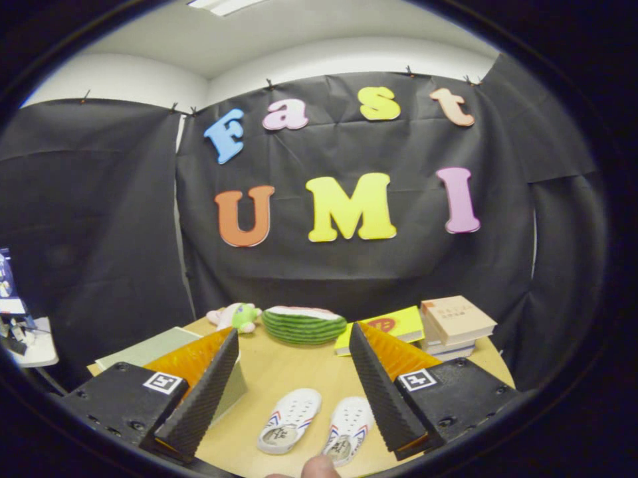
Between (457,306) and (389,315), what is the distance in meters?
0.250

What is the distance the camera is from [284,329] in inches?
24.92

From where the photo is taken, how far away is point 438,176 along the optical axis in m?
0.742

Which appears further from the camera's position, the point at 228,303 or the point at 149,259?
the point at 228,303

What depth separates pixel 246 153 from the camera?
91.2 cm

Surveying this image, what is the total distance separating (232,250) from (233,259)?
4.9 centimetres

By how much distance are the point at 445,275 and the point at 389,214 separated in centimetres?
39.1

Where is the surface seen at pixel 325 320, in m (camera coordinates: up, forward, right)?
(-0.299, 0.644, 0.029)

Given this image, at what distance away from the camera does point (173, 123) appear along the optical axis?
35.28 inches

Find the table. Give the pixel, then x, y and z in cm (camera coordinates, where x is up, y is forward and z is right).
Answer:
[284,369], at (-44.0, 51.0, -8.5)

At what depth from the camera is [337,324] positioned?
0.645m

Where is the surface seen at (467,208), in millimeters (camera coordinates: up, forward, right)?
(147, 723, 630)

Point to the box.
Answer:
(144,350)

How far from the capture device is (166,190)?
36.02 inches

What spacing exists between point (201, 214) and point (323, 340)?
891 mm

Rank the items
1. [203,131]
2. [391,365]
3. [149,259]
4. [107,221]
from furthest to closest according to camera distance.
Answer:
[203,131], [149,259], [107,221], [391,365]

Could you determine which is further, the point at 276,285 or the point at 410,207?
the point at 276,285

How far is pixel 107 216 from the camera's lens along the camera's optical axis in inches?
24.22

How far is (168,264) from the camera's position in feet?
3.052
